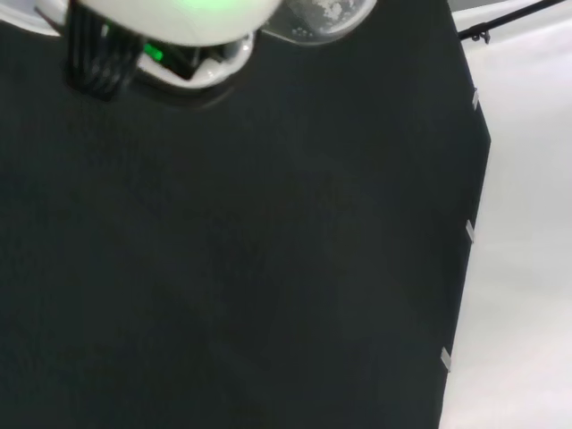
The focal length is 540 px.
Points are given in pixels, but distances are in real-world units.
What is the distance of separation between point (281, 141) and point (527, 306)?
0.584m

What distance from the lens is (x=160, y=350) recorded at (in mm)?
379

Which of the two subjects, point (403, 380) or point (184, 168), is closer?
point (184, 168)

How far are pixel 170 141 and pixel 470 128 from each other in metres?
0.767

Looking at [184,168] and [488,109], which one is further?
[488,109]

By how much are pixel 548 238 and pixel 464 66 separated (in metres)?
0.344

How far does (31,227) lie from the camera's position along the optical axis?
308 millimetres

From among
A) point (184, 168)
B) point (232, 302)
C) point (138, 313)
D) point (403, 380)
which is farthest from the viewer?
point (403, 380)

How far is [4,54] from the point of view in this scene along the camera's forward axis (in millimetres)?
300

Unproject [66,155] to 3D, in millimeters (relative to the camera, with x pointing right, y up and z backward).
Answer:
(-132, 35, -328)

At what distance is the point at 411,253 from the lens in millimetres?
761

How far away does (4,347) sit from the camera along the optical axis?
29.2cm

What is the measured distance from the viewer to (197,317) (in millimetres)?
410

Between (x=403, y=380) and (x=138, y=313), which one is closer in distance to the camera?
(x=138, y=313)

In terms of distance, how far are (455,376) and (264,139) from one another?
562 millimetres

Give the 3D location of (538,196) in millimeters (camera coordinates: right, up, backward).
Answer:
(461, 35, -1016)

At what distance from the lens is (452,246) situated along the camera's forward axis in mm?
908

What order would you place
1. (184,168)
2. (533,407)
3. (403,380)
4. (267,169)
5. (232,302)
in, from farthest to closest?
(533,407)
(403,380)
(267,169)
(232,302)
(184,168)

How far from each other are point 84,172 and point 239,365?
0.204 m

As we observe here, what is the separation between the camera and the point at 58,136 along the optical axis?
0.325 meters

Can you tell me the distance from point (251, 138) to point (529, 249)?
66.7cm

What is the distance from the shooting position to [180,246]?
40.0 cm

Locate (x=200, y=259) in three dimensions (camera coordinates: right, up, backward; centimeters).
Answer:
(-6.7, -3.4, -41.6)
